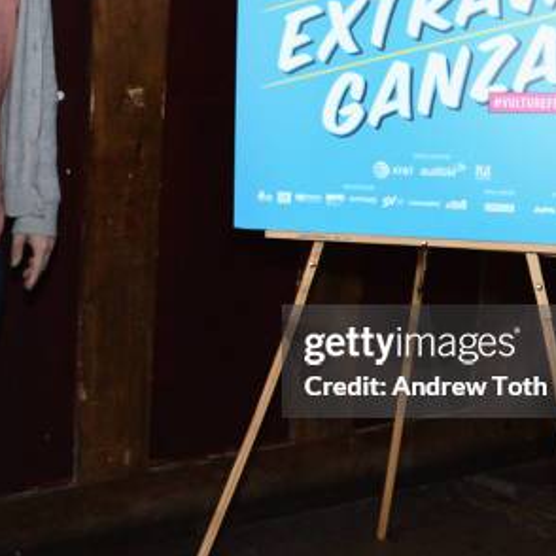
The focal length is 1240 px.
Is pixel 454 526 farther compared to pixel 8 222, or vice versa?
pixel 454 526

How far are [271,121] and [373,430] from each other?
127cm

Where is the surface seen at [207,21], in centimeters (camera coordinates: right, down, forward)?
(-17, -62, 298)

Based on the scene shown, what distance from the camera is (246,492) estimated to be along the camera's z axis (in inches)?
130

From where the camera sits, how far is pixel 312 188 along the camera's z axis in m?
2.50

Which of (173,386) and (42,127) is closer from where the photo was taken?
(42,127)

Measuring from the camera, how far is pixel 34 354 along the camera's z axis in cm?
288

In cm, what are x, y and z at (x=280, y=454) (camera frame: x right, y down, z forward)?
(0, 46, 334)

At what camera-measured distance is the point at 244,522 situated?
10.8ft

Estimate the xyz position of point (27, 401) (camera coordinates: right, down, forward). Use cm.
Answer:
(-58, 29, 289)

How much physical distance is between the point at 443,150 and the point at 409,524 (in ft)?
4.16

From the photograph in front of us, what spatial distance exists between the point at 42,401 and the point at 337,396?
2.85ft

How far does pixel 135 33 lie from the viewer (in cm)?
284

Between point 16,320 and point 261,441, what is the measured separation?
813mm

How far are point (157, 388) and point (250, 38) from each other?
39.9 inches

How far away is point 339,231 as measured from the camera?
250cm

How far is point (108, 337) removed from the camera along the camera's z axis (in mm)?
2978

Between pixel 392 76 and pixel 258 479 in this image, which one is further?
pixel 258 479

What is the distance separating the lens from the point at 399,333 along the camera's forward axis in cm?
347

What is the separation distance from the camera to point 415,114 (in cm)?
242

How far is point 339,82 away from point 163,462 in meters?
1.18
